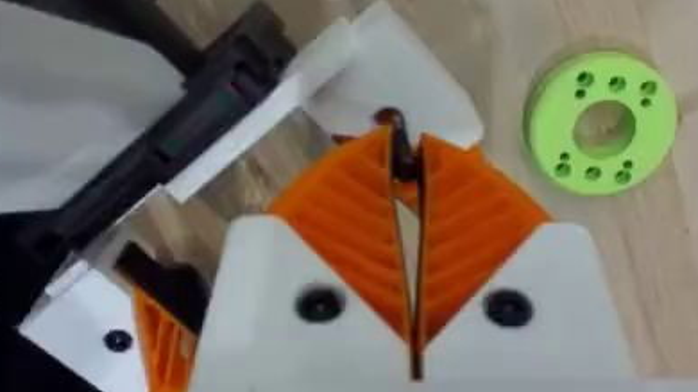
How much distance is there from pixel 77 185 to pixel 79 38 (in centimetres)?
5.9

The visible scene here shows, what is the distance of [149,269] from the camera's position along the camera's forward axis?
0.262 meters

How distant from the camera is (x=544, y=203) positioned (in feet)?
1.369

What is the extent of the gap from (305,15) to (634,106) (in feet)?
0.649

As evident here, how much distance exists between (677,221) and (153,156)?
35.0 cm

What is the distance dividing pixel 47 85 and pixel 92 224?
2.94 inches

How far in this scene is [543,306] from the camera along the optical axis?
129 mm

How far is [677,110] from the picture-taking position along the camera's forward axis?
38.6 centimetres

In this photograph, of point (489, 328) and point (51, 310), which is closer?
point (489, 328)

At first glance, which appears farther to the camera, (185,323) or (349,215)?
(185,323)

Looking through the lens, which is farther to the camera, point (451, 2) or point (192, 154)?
point (451, 2)

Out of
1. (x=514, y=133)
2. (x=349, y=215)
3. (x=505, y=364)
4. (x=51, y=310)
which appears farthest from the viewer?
(x=514, y=133)

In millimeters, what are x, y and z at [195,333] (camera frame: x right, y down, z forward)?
(-60, 54, 268)

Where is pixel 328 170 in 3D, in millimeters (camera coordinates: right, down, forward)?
(-6, -7, 181)

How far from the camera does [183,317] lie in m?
0.264

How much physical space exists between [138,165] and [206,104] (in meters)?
0.031

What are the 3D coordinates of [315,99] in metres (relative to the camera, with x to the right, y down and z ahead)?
(-0.010, -0.031, 0.207)

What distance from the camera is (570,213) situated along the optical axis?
420 mm

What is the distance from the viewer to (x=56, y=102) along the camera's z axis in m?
0.167

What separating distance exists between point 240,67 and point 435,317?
0.321ft

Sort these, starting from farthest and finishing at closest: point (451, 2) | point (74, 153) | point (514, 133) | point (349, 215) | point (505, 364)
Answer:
1. point (514, 133)
2. point (451, 2)
3. point (74, 153)
4. point (349, 215)
5. point (505, 364)

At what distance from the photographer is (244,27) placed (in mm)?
200

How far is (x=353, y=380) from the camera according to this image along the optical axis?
12.1cm
